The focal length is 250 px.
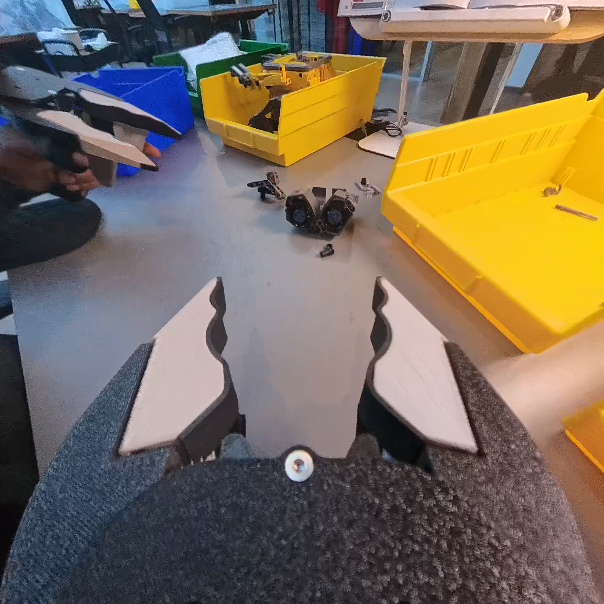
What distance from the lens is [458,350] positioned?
0.09m

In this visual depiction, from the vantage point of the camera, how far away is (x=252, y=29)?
4529 millimetres

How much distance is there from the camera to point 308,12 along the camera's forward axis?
13.254 ft

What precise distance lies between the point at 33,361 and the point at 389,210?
0.38m

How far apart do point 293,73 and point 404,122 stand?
0.22 metres

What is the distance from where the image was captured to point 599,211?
0.31 metres

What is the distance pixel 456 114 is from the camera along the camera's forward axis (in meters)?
2.10

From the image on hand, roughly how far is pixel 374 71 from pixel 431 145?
340 mm

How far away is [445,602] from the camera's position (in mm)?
37

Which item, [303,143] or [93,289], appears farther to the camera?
[303,143]

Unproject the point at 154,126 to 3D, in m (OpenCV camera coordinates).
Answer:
(-0.177, -0.211, 0.305)

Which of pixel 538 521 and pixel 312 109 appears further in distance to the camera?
pixel 312 109

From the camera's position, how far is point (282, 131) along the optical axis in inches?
15.39

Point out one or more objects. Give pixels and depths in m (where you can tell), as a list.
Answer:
- yellow bin [490, 261]
- blue bin [156, 94]: 0.478 m
- lone black pin [327, 251]: 0.294 m
- green bin [228, 62]

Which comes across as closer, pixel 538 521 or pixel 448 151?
pixel 538 521

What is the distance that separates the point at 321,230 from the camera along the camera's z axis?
322 millimetres

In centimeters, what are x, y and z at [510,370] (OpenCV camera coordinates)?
(16.6, 5.4, 20.2)

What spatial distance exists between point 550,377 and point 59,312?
45.5 cm
